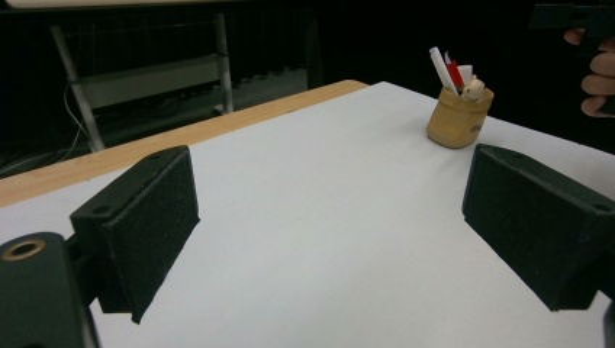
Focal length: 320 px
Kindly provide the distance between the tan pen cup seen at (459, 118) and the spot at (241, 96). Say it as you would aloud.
two hundred nine centimetres
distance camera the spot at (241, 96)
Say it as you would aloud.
two hundred thirty-five centimetres
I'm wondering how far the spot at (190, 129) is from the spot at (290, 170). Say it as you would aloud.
twenty-two centimetres
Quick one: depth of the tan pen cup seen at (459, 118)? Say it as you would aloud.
forty-five centimetres
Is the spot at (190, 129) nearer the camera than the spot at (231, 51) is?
yes
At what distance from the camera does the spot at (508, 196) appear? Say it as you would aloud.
nine centimetres
